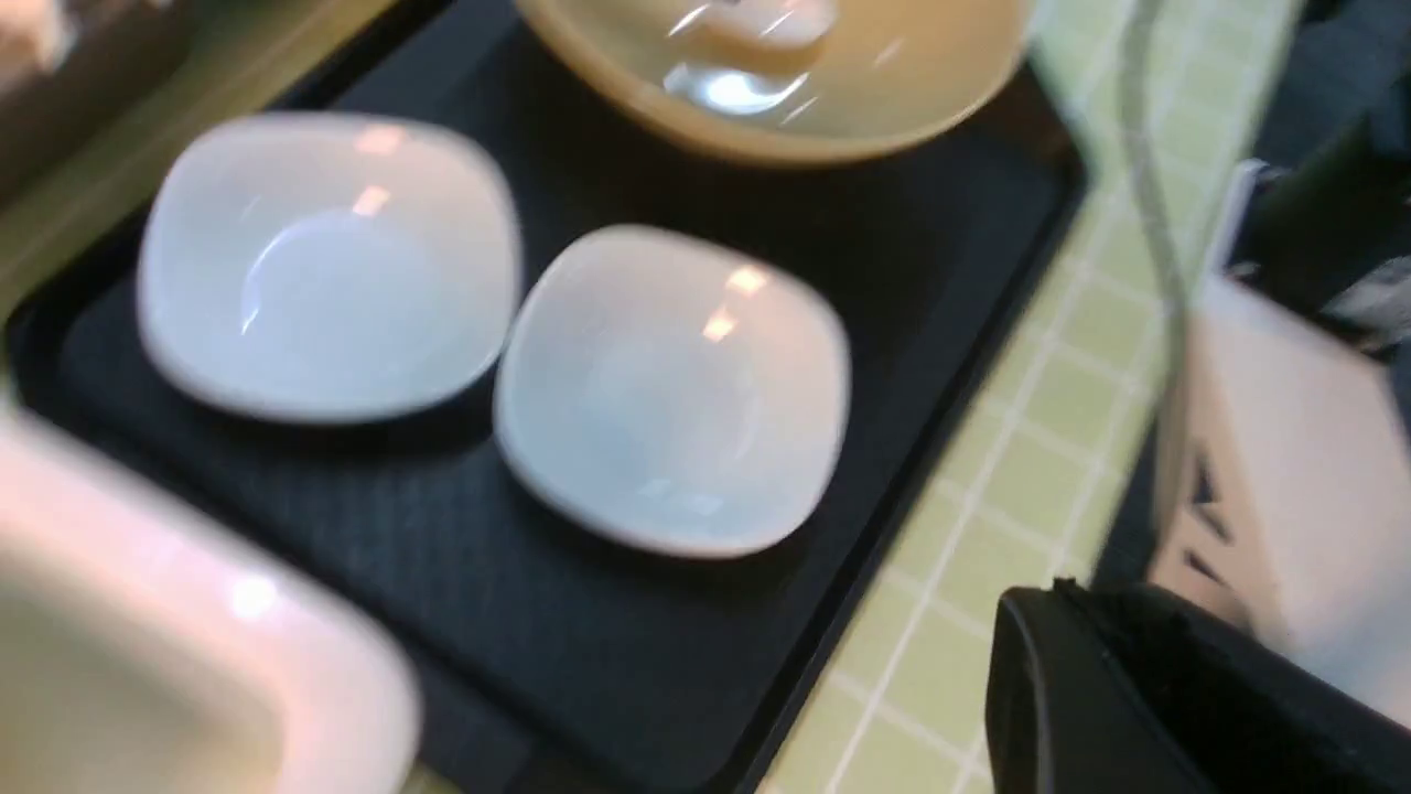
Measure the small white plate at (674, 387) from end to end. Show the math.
Physical size ≈ 12.9 cm
Edge pixels: (509, 344), (838, 448)
Apparent size = sqrt((838 - 509)^2 + (448 - 344)^2) = 345 px
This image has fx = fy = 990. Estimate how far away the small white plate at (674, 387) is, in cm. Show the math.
Depth = focal length * physical size / apparent size = 990 * 12.9 / 345 = 37.0 cm
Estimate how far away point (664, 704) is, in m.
0.351
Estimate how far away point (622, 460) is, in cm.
37.6
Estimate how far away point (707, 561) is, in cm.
37.6
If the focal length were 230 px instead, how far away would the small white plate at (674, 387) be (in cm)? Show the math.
Depth = focal length * physical size / apparent size = 230 * 12.9 / 345 = 8.6 cm
